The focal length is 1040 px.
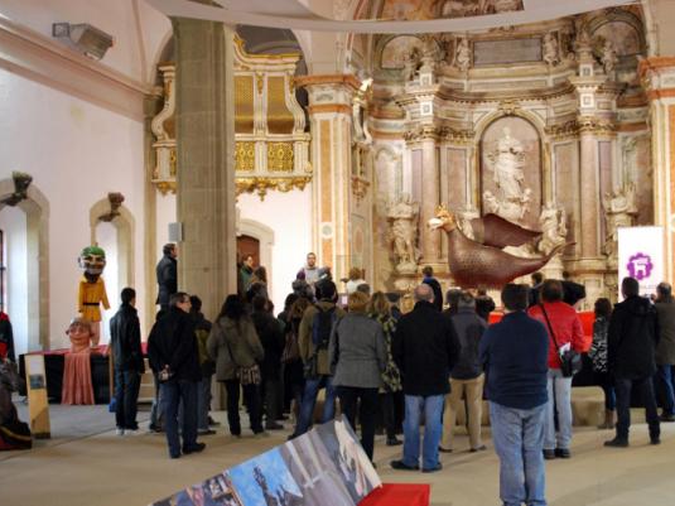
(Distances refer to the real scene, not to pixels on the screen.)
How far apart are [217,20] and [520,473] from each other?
24.3 ft

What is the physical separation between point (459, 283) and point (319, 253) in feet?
14.9

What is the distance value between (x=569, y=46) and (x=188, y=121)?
476 inches

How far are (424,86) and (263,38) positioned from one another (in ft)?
12.3

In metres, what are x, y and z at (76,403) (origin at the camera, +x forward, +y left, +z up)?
(13.63, 3.40, -1.96)

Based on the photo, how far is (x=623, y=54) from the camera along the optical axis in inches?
861

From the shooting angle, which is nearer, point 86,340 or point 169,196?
point 86,340

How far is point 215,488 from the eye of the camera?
420 cm

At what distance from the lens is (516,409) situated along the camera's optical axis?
21.3 feet

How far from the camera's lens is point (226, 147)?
12.9 metres

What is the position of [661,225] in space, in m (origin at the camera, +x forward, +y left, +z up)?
(19.49, -6.07, 0.52)

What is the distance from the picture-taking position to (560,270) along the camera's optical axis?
2159 cm

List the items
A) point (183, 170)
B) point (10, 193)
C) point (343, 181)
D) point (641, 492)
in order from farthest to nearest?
1. point (343, 181)
2. point (10, 193)
3. point (183, 170)
4. point (641, 492)

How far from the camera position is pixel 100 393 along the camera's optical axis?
13.8 m

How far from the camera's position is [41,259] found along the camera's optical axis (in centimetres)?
1646

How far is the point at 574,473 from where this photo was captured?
8.09 m

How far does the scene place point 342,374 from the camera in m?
8.13

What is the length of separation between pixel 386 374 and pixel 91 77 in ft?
36.5

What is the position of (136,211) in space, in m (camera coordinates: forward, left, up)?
(19.96, 3.83, 0.79)

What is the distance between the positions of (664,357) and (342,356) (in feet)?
14.2

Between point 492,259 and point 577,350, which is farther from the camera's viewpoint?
point 492,259

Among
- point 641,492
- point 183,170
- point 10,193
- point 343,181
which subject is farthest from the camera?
point 343,181
